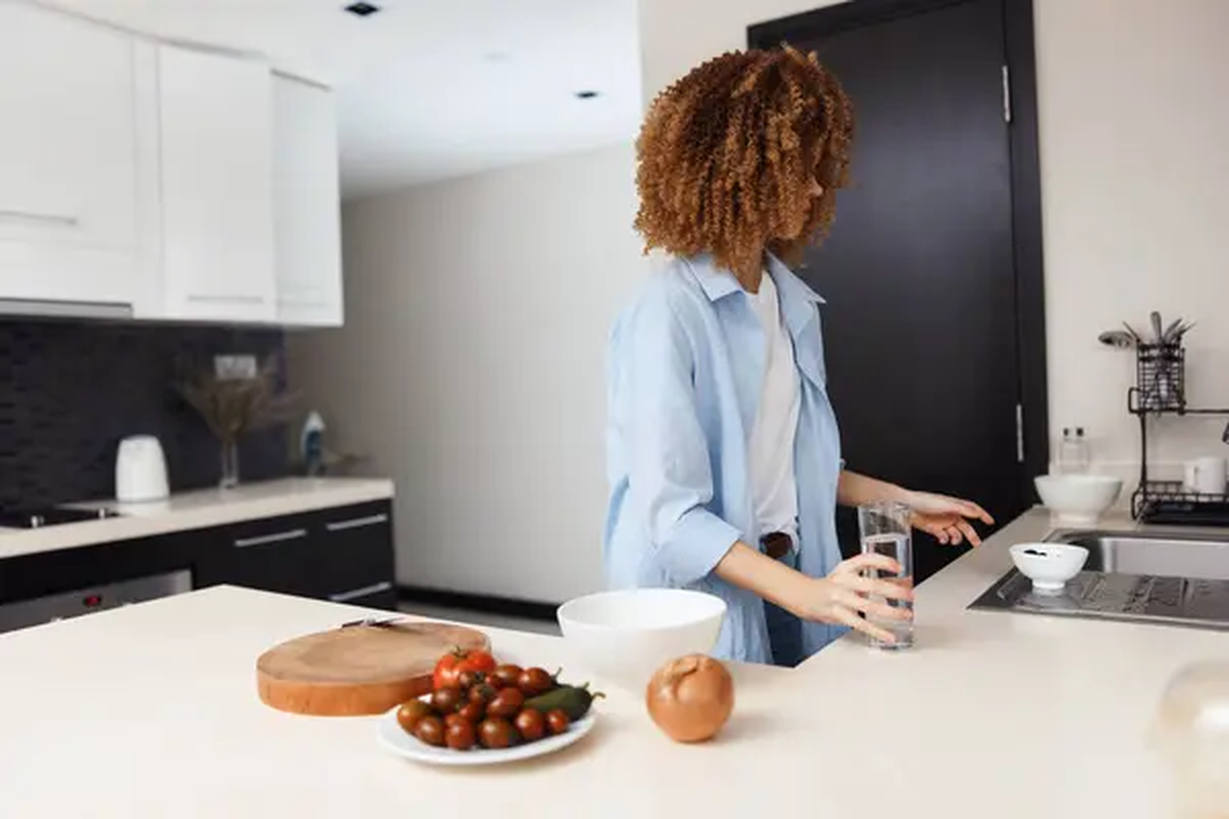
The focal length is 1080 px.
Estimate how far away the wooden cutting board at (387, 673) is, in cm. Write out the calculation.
Edges: (255, 675), (489, 649)
Actual size ≈ 25.8 cm
Size in pixels = √((489 - 255)² + (675 - 649)²) = 235 px
Distance from the camera = focal length · actual size / size in pixels = 1080 · 25.8 / 235 = 118.6 cm
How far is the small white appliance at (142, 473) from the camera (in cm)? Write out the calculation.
Edges: (141, 434), (141, 503)
Actual size ≈ 21.9 cm
Size in pixels = 503 - 434 = 69 px
Distance from the camera = focal length · actual size / size in pixels = 1080 · 21.9 / 69 = 342.8 cm
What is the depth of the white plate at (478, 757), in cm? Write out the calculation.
Edges: (377, 733), (590, 732)
Actual size ≈ 18.7 cm
Size in pixels = √((590 - 377)² + (733 - 732)²) = 213 px
Distance from the camera = focal length · actual size / size in pixels = 1080 · 18.7 / 213 = 94.8 cm
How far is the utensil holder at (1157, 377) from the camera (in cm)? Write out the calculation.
Edges: (1160, 344), (1160, 411)
Actual size ≈ 14.0 cm
Size in pixels = 411 - 344 = 67 px
Distance from the camera = focal length · actual size / size in pixels = 1080 · 14.0 / 67 = 225.7 cm
